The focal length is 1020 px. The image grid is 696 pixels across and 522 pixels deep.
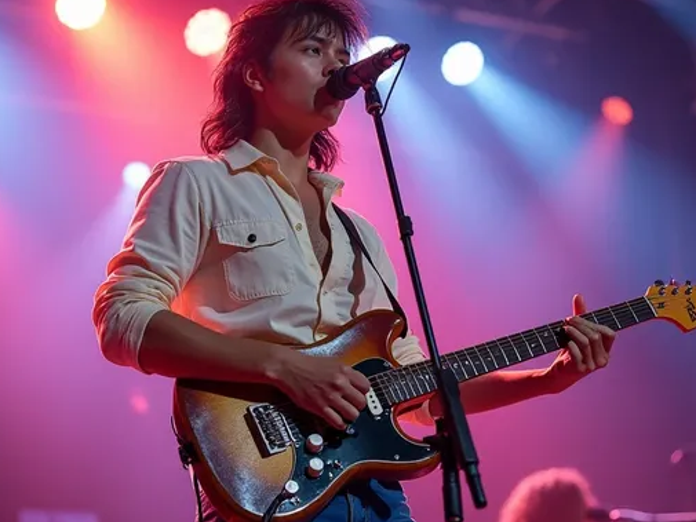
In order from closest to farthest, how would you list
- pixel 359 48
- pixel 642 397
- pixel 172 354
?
1. pixel 172 354
2. pixel 359 48
3. pixel 642 397

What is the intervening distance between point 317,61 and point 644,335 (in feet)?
22.5

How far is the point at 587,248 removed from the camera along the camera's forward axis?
9728 millimetres

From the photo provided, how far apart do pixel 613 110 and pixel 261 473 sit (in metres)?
7.96

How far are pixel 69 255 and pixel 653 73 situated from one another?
19.3ft

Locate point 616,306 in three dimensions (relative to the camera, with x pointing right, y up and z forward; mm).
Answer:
(797, -135, 3064)

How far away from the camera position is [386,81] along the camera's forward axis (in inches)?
372

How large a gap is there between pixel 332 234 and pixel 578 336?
2.50ft

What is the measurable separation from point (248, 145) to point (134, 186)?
287 inches

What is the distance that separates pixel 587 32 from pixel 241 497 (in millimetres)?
8204

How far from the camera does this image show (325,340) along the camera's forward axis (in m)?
2.64

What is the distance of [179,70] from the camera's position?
9.69 meters

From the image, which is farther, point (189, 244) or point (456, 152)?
point (456, 152)

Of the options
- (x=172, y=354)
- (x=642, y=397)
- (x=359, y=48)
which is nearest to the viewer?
(x=172, y=354)

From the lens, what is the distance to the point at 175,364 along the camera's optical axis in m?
2.45

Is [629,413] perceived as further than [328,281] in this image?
Yes

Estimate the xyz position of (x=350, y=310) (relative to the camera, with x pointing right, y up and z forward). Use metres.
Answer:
(0.01, -0.14, 2.89)

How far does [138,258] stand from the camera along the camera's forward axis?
106 inches

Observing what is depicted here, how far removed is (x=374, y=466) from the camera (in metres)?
2.47

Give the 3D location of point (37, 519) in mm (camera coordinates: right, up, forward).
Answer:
(-2942, -2459, 9601)

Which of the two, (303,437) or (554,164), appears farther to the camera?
(554,164)

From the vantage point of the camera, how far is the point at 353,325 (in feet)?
8.84

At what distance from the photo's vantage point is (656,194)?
936 cm
